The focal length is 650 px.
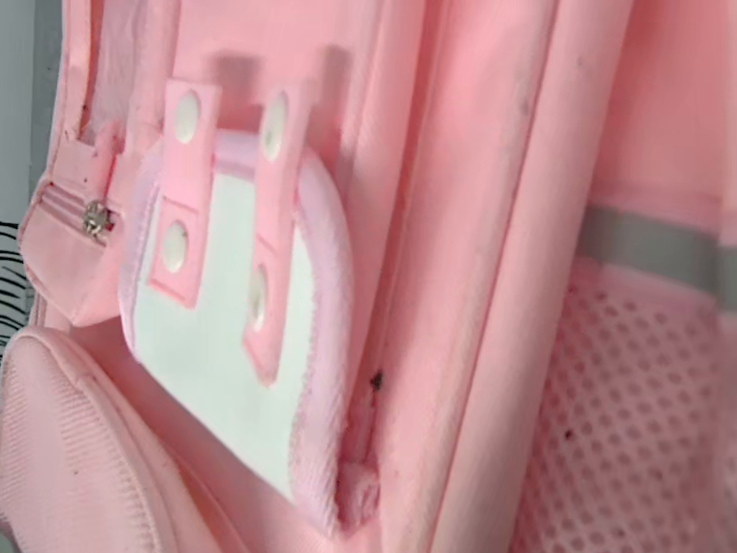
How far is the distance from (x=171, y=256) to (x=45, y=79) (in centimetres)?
53.9

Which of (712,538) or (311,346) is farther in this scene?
(311,346)

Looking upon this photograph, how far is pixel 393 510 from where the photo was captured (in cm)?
12.2

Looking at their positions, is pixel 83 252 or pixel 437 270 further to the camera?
pixel 83 252

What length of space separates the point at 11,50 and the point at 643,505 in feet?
2.506

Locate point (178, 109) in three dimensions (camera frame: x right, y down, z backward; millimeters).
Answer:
(-49, -43, -187)

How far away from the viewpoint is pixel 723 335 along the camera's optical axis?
0.090 metres

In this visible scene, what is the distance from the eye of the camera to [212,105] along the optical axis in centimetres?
17.5

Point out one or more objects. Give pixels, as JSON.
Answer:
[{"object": "mesh side pocket", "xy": [736, 468]}]

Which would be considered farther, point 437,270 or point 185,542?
point 185,542

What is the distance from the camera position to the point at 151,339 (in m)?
0.197

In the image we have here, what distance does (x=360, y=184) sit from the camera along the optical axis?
0.411 feet

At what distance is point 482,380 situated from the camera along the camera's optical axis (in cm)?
10.9

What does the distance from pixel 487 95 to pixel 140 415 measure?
0.156 metres

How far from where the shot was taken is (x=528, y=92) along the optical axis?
100 millimetres

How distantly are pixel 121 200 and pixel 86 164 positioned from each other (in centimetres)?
5.2

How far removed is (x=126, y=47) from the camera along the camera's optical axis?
0.267 meters

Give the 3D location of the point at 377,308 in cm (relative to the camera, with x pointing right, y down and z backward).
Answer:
(0.3, 0.6, -12.9)
